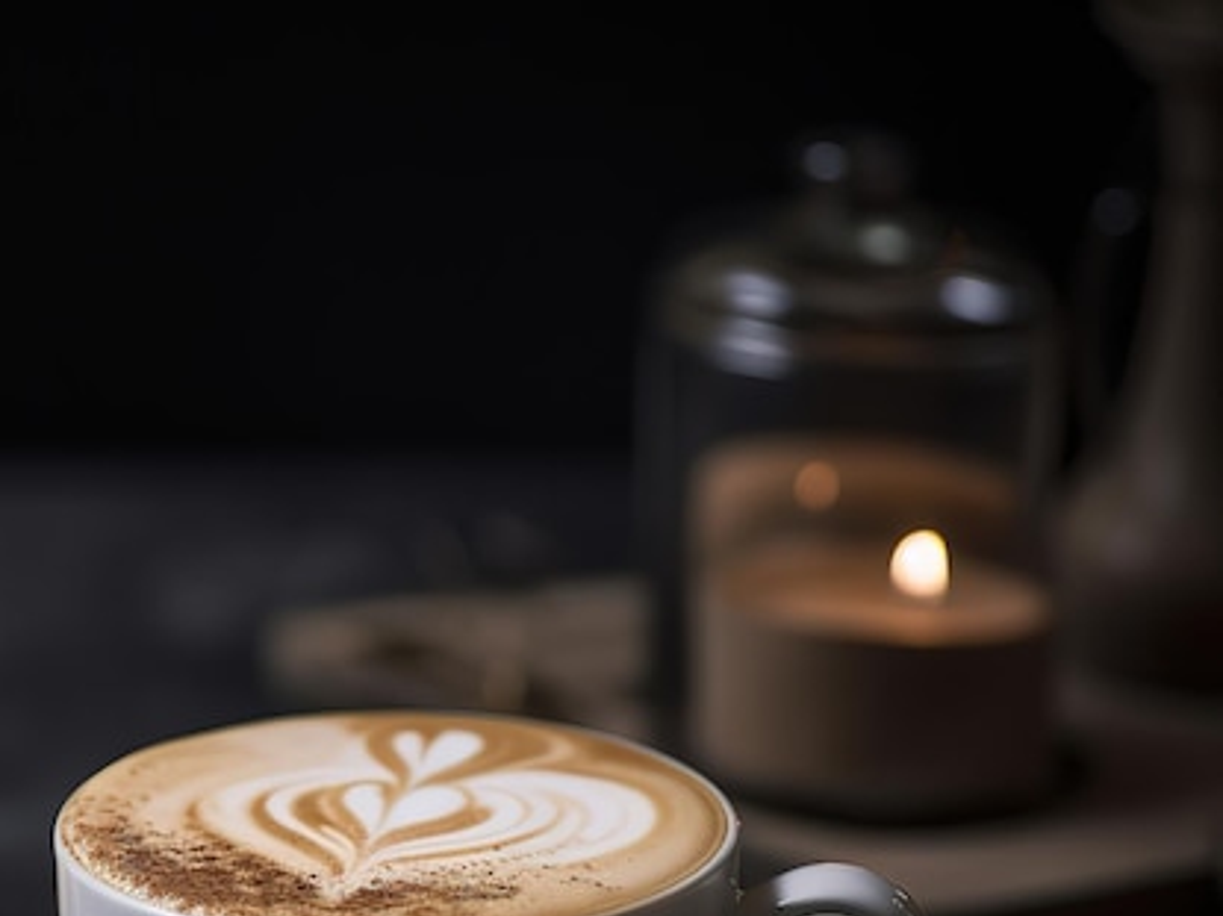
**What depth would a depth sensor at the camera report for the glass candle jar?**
It's 85.8 centimeters away.

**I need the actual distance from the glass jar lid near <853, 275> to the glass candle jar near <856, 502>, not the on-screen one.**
That's roughly 4.7 centimeters.

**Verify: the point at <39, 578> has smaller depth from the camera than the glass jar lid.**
no

